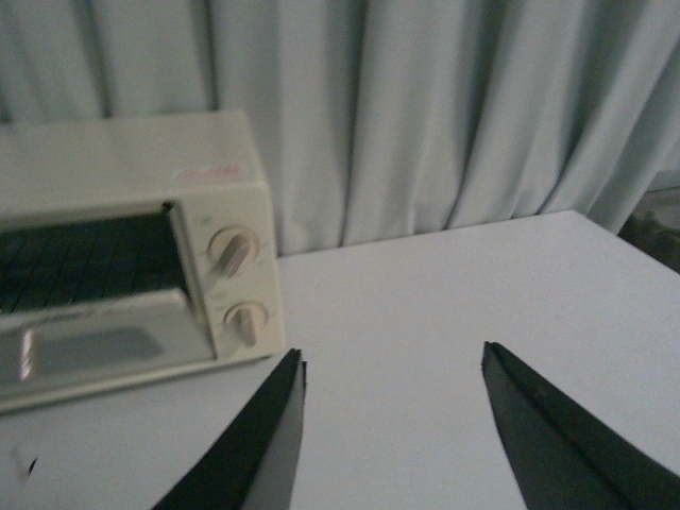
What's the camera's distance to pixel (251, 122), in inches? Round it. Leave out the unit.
18

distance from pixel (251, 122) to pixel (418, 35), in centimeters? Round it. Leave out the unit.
21

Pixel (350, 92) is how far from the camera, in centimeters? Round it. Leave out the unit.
49

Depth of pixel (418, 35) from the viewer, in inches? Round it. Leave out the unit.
18

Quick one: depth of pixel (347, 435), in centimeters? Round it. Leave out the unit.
37

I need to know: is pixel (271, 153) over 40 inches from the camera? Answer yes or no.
no

